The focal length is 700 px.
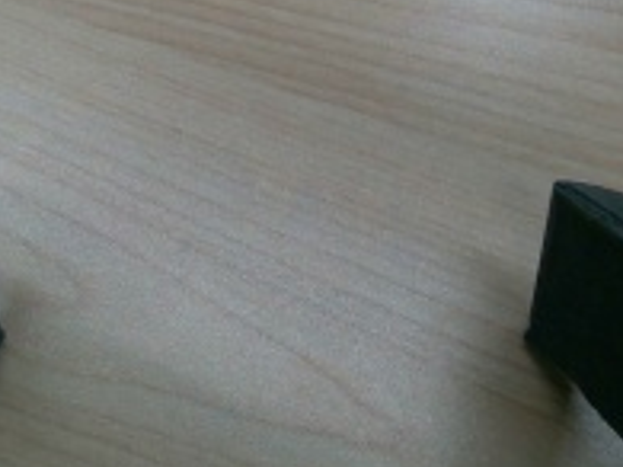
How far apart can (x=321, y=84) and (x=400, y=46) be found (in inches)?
0.69

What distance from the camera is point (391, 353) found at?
10.5 centimetres

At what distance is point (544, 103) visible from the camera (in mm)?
128

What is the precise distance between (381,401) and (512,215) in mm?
38

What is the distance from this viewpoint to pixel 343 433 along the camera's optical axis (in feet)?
0.328

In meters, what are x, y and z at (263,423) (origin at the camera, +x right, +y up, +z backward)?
(-0.007, -0.026, -0.099)

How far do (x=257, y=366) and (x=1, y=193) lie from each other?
50 millimetres

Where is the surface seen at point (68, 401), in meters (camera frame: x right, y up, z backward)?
(-0.034, -0.024, -0.096)

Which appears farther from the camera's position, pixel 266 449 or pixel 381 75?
pixel 381 75

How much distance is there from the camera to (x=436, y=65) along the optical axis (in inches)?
5.06

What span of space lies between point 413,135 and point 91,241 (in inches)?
2.24

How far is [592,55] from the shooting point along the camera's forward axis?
5.25 inches

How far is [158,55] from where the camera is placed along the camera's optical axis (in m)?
0.122

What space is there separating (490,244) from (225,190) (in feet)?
0.140

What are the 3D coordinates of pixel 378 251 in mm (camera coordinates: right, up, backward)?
(10, -3, -112)

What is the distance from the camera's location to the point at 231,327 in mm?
104

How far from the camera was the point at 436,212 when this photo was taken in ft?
0.380

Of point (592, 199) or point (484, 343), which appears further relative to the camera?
point (484, 343)

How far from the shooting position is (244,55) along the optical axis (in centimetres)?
12.4

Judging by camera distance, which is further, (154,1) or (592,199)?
(154,1)
